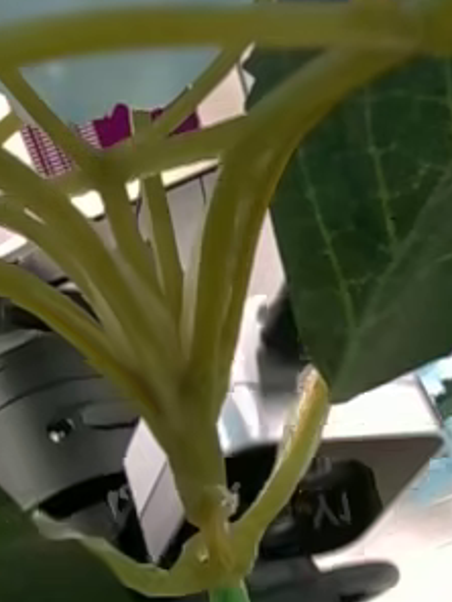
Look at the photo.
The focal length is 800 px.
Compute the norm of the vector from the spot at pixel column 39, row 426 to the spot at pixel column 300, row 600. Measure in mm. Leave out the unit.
75

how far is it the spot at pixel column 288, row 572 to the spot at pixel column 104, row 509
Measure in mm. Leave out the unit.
43

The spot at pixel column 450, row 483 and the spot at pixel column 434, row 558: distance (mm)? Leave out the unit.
84

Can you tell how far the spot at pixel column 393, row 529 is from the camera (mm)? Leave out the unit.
570

